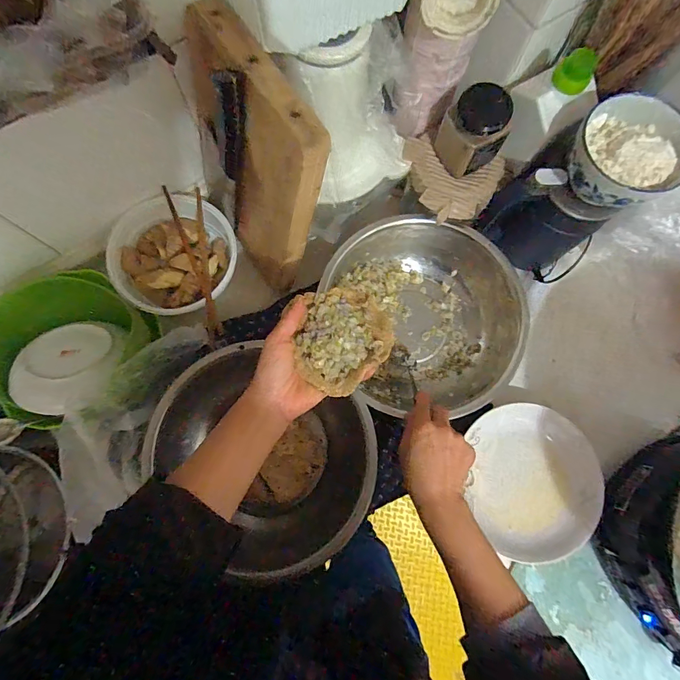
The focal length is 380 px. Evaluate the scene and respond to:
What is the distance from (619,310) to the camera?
0.59 metres

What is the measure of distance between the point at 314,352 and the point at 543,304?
1.339 ft

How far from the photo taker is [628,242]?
1.663 ft

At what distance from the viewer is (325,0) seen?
309 millimetres

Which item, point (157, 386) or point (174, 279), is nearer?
point (157, 386)

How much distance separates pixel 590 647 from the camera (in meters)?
0.50

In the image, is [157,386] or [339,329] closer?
[339,329]

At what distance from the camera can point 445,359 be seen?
562mm

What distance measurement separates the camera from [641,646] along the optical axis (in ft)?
1.65

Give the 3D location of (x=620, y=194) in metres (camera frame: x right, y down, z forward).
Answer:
(0.293, -0.153, 0.404)

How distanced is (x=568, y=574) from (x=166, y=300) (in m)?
0.65

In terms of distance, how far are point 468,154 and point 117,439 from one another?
0.53 metres

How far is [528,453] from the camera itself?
0.53 m

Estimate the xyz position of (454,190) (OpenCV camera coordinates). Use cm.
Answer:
(14.6, -19.2, 49.0)

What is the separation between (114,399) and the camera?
0.45 m

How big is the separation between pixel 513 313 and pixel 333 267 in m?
0.24

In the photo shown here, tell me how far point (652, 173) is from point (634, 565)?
17.71 inches

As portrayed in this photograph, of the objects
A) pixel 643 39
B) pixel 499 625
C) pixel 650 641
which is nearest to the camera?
pixel 499 625

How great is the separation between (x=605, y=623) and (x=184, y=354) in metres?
0.64

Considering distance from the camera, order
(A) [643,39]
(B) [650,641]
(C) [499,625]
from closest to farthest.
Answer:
(C) [499,625] < (A) [643,39] < (B) [650,641]

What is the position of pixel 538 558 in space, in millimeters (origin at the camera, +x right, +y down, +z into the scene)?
(260, 286, 513)

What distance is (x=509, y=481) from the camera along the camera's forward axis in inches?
20.59

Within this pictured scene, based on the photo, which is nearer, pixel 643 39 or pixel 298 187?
pixel 298 187
